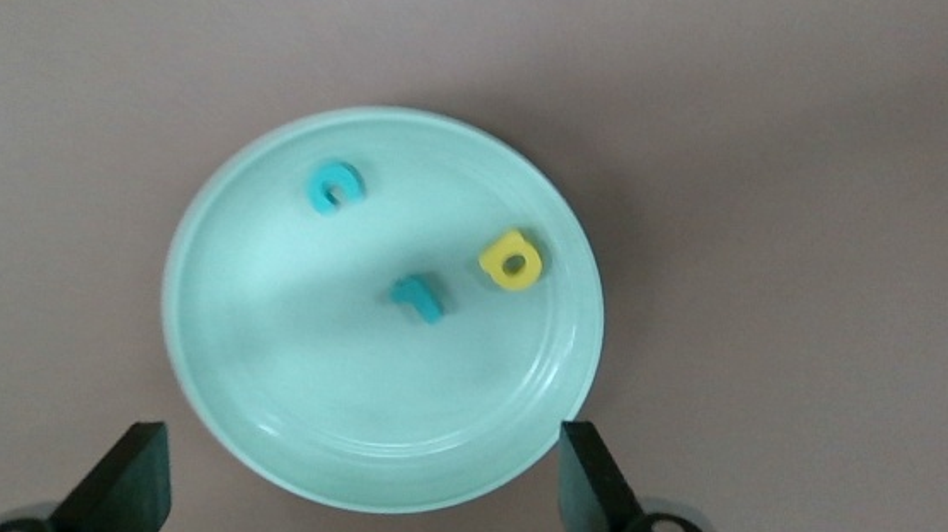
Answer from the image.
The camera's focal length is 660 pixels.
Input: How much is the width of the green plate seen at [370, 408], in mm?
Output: 201 mm.
